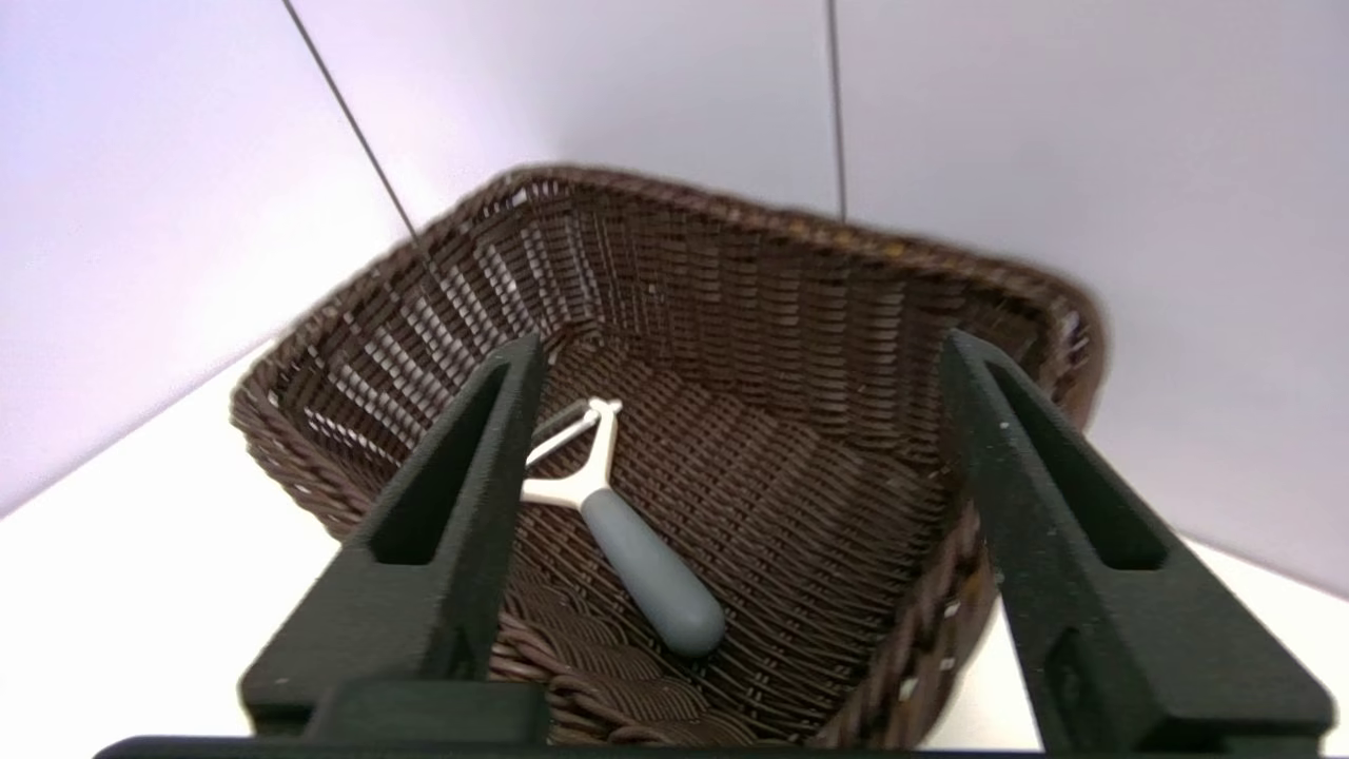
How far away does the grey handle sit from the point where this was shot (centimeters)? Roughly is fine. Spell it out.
Twenty-five centimetres.
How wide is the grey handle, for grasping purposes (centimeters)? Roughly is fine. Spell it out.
Two centimetres.
